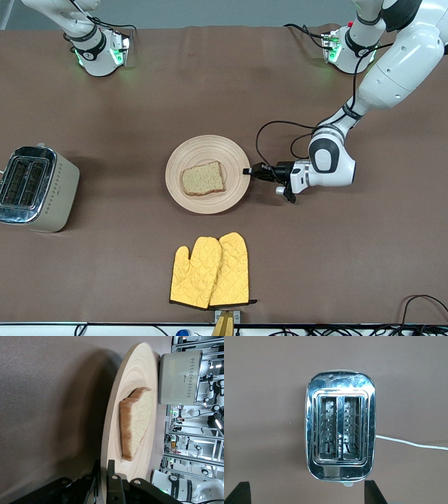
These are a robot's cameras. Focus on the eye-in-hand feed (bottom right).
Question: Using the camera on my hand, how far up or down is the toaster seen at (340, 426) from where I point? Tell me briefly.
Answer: Around 4 millimeters up, I think.

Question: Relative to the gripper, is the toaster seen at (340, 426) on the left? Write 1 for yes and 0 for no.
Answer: 0

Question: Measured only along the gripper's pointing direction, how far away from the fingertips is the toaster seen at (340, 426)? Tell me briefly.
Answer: 252 millimeters more.

